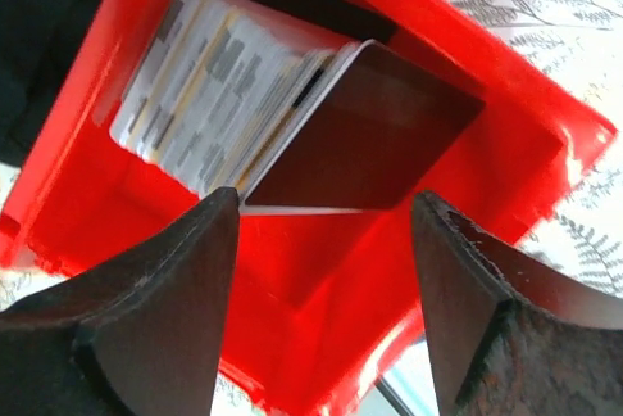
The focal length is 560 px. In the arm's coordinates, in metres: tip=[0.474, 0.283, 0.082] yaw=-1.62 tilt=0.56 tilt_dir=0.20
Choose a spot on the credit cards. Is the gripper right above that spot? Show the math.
Credit cards: pixel (208, 96)
Spot straight below the gripper: (335, 173)
Offset right in the picture ~ -0.032 m
Offset up in the picture ~ 0.027 m
Picture right, in the arm's axes = (cos(yaw), sin(yaw)) = (cos(-1.62), sin(-1.62)) = (-0.049, -0.999)
Picture up, in the arm's axes = (-sin(yaw), cos(yaw)) = (0.999, -0.049)
Move = offset right * picture right + offset up * picture up = -0.032 * (-0.049, -0.999) + 0.027 * (0.999, -0.049) = (0.029, 0.031) m
New position = tip + move = (0.474, 0.283) + (0.029, 0.031) = (0.503, 0.314) m
Distance to move = sqrt(0.029**2 + 0.031**2) = 0.042 m
Lined up (within 0.02 m)? 0.042 >= 0.02, so no
